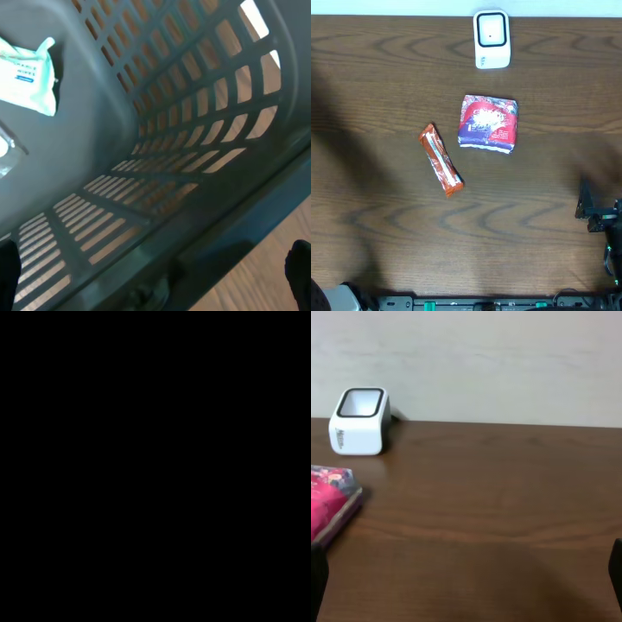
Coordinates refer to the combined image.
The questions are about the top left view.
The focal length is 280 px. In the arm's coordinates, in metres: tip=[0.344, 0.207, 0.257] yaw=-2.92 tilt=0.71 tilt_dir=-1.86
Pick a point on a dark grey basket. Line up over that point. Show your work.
Dark grey basket: at (279, 164)
Going straight down, the gripper lands at: (148, 255)
Gap right in the picture ~ 0.056 m
Gap up in the picture ~ 0.034 m
Picture right, in the arm's axes = (cos(yaw), sin(yaw)) = (cos(-2.92), sin(-2.92)) = (-0.976, -0.220)
Picture up, in the arm's axes = (-sin(yaw), cos(yaw)) = (0.220, -0.976)
Move = gap right * picture right + gap up * picture up = 0.056 * (-0.976, -0.220) + 0.034 * (0.220, -0.976) = (-0.047, -0.046) m
Goal = tip + move = (0.344, 0.207) + (-0.047, -0.046) = (0.297, 0.161) m
Length of the move = sqrt((-0.047)**2 + (-0.046)**2) = 0.066 m
Lined up already (within 0.02 m)? 0.066 >= 0.02, so no
